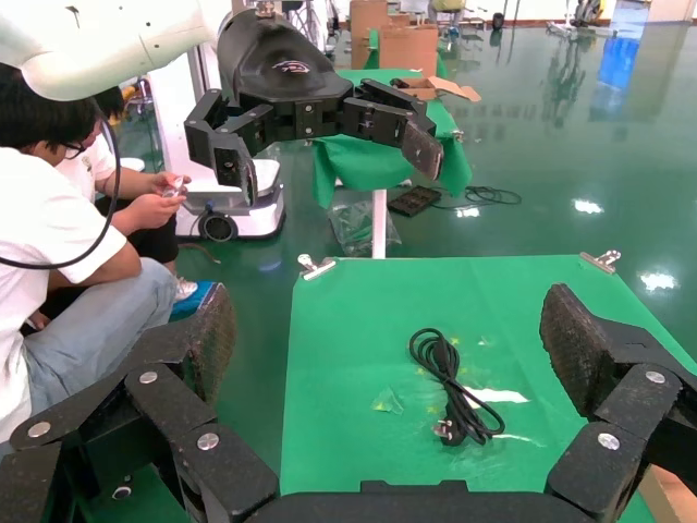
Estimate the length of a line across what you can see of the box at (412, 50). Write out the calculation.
Actual size ≈ 29.2 cm
Edge pixels: (380, 50), (437, 50)
Apparent size = 437 - 380 = 57 px
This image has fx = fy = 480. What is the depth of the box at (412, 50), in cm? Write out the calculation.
Distance from the camera = focal length × actual size / apparent size = 480 × 29.2 / 57 = 245.9 cm
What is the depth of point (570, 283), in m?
0.840
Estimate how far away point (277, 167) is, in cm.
242.2
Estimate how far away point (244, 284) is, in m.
2.118
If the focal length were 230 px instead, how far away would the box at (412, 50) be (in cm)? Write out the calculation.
Distance from the camera = focal length × actual size / apparent size = 230 × 29.2 / 57 = 117.8 cm
